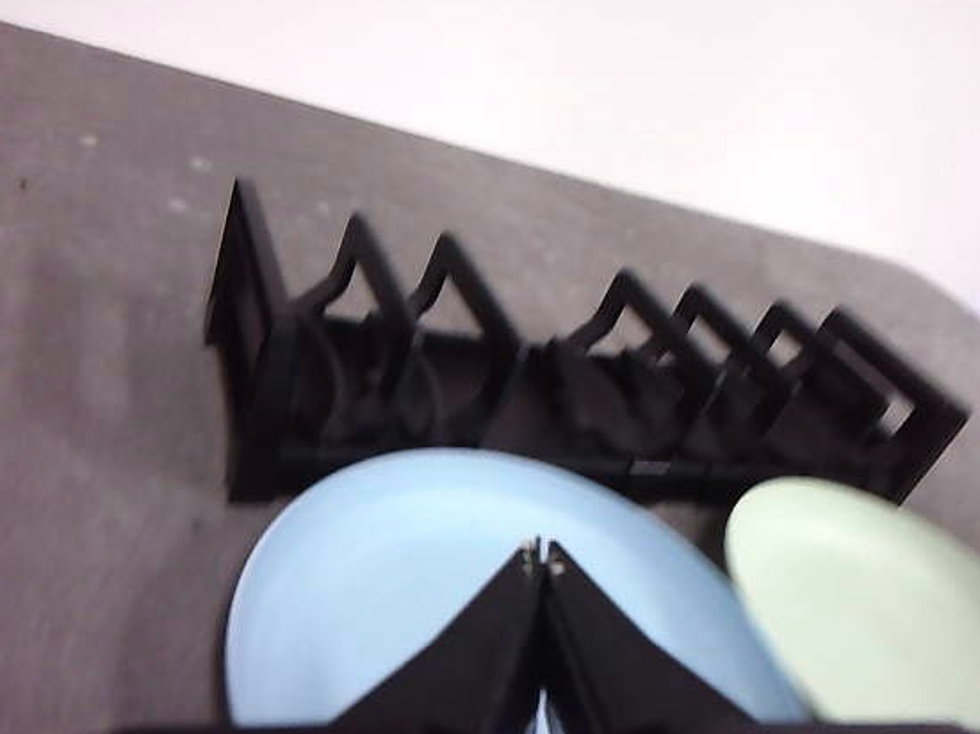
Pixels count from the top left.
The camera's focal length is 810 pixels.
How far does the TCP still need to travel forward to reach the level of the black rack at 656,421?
30.5 centimetres.

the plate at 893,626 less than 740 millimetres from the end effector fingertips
Yes.

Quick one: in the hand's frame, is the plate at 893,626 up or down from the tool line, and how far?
17.5 centimetres down.

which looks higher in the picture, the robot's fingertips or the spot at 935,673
The robot's fingertips.

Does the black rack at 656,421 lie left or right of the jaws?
Right.

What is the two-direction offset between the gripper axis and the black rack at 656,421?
6.2 centimetres to the right and 9.1 centimetres down.

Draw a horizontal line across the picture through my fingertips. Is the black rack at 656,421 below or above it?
Above.

